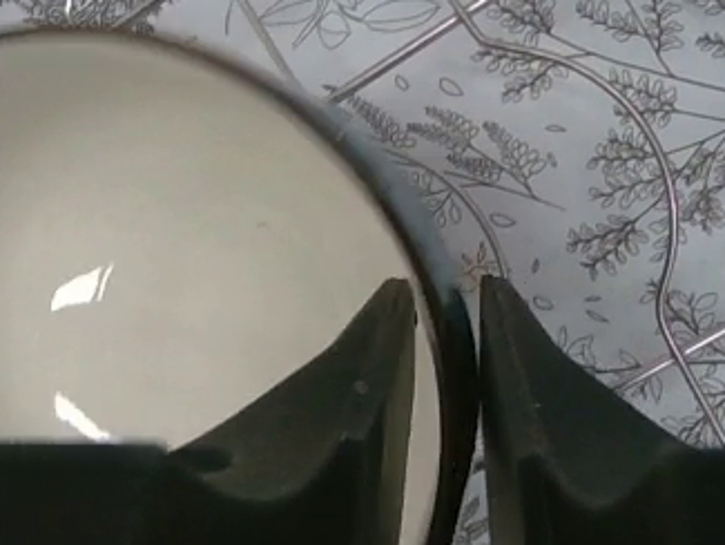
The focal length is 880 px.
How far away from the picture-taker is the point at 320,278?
0.523 ft

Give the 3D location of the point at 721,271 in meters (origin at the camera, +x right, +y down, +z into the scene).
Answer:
(0.089, 0.000, 0.212)

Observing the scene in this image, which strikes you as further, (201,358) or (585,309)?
(585,309)

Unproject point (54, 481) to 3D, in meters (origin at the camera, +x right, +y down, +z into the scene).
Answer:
(-0.012, 0.008, 0.036)

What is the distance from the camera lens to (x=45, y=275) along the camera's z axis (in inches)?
6.53

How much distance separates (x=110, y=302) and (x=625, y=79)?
0.132 metres

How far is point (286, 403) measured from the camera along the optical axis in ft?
0.310

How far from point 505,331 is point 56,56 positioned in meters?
0.077

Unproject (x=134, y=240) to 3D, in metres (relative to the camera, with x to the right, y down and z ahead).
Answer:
(-0.041, -0.006, 0.164)

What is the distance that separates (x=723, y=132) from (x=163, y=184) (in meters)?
0.135

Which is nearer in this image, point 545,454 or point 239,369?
point 545,454

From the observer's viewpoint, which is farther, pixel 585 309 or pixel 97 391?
pixel 585 309

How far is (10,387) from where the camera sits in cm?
16.9

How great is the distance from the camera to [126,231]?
0.537 feet

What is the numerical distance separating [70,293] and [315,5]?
0.107 m

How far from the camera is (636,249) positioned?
0.711ft

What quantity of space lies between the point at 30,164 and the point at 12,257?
0.019m

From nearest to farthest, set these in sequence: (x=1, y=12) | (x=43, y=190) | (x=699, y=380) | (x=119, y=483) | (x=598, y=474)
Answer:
(x=119, y=483) < (x=598, y=474) < (x=43, y=190) < (x=699, y=380) < (x=1, y=12)

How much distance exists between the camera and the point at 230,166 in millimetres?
155

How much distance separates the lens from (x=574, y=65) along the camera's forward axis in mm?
216

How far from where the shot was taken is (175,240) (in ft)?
0.537

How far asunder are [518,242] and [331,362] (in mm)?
128

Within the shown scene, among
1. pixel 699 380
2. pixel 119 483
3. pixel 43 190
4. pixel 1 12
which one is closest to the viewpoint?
pixel 119 483
